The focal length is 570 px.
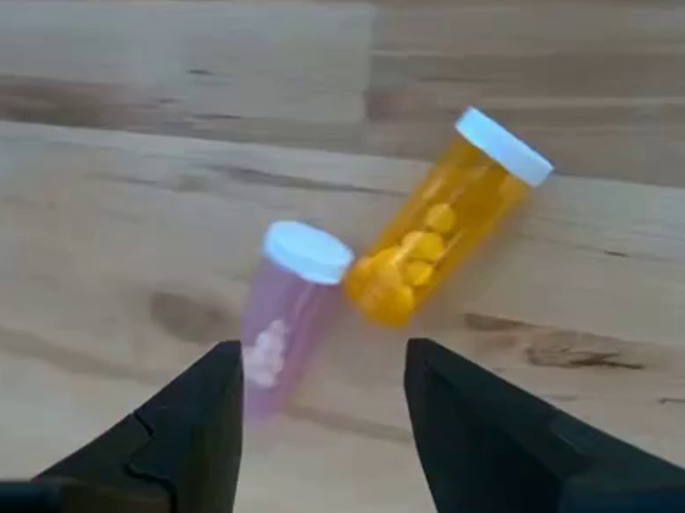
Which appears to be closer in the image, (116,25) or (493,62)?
(493,62)

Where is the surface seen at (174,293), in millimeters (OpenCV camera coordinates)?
(-62, 14, 204)

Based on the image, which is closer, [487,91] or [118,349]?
[487,91]

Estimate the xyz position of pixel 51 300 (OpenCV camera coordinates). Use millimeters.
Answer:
(-118, 18, 219)

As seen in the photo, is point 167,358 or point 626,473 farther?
point 167,358

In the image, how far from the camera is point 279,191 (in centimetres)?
18.7

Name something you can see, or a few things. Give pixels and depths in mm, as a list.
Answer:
- orange bottle (444,221): 166 mm
- pink bottle (286,307): 195 mm

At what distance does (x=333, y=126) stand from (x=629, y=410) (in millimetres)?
122

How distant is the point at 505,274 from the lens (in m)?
0.176

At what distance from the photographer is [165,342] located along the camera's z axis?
210mm

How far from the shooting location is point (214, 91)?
7.33 inches

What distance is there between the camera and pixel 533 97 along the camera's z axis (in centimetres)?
16.5

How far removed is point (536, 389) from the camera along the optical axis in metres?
0.180

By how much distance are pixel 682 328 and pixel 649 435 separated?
33 millimetres

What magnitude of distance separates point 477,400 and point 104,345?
17.9cm

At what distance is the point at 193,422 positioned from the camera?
69 millimetres

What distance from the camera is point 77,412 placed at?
227 mm

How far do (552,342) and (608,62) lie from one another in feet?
0.260
